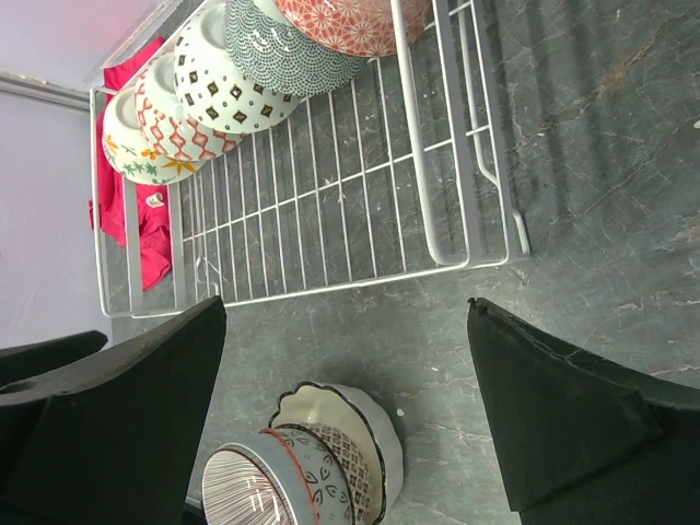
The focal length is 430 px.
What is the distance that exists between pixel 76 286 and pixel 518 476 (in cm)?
89.4

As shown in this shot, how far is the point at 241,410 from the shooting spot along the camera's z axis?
522 millimetres

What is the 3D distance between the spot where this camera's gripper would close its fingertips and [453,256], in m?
0.08

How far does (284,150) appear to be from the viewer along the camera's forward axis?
46.1 cm

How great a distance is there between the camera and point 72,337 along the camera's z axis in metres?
0.32

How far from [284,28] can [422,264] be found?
20.0 cm

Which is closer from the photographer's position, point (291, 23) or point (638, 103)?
point (638, 103)

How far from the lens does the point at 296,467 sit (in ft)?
0.98

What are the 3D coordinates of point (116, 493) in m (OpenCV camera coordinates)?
(-0.045, 0.044, 0.081)

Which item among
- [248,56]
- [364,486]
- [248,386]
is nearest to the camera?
[248,56]

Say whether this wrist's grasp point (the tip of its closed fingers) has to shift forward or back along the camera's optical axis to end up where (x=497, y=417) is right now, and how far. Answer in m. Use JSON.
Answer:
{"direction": "back", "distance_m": 0.029}

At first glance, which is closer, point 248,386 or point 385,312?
point 385,312

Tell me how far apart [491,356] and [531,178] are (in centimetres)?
20.7

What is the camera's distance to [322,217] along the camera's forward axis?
426 mm

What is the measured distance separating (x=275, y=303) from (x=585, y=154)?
0.33 metres

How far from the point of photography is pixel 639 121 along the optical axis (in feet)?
0.83

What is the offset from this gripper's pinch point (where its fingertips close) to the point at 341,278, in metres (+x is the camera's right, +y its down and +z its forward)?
(-0.006, -0.003, 0.261)

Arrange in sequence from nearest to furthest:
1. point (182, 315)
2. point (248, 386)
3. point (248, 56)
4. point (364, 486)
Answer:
point (182, 315)
point (248, 56)
point (364, 486)
point (248, 386)

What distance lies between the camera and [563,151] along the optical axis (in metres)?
0.28

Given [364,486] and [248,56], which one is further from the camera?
[364,486]

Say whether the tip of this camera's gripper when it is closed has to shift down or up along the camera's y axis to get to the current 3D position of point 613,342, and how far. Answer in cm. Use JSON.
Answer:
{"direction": "down", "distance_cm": 3.2}

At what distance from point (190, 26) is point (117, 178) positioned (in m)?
0.47

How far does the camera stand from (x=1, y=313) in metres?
0.72

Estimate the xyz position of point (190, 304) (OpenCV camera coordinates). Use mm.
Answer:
(-222, 57, 595)

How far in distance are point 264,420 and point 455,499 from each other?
0.791 feet

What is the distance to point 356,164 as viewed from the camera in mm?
397

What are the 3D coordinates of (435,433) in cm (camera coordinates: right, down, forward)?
(7.0, 13.8, 34.6)
